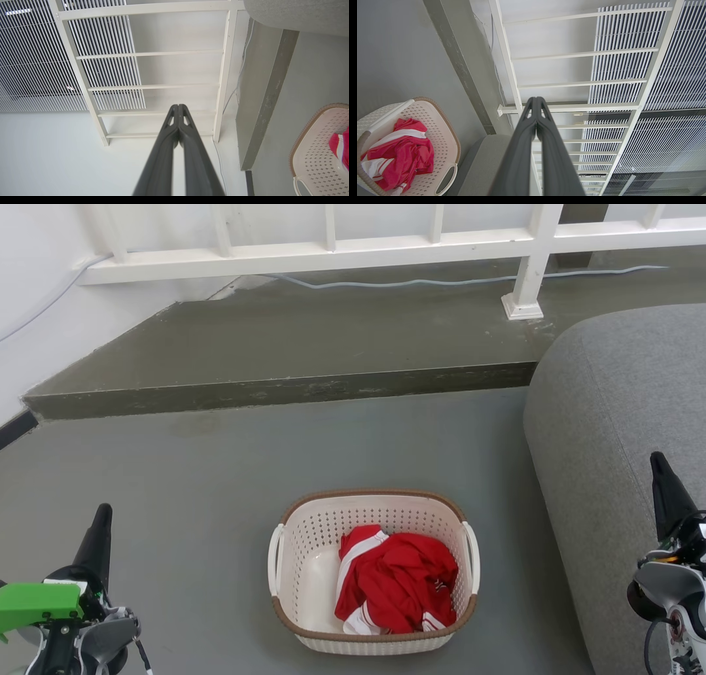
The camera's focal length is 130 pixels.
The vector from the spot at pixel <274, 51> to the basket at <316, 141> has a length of 0.39m.
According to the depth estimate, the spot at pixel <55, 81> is 0.97m from the camera.
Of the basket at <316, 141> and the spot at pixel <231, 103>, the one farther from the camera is the spot at pixel <231, 103>.
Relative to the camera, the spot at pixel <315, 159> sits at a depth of 0.39m.
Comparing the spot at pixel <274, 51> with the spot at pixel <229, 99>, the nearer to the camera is the spot at pixel <274, 51>.
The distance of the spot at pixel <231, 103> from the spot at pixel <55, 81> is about 1.36m.
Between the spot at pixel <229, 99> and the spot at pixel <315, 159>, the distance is 0.67m.
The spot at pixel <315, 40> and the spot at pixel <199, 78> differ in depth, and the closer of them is the spot at pixel <315, 40>.
